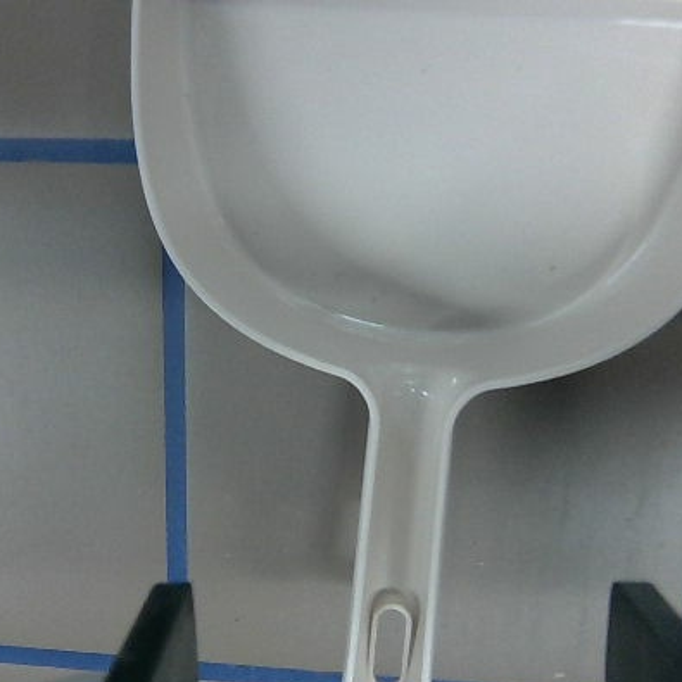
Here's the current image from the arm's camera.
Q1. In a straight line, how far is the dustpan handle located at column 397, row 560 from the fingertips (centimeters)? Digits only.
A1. 12.2

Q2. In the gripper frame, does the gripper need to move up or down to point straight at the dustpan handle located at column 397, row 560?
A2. down

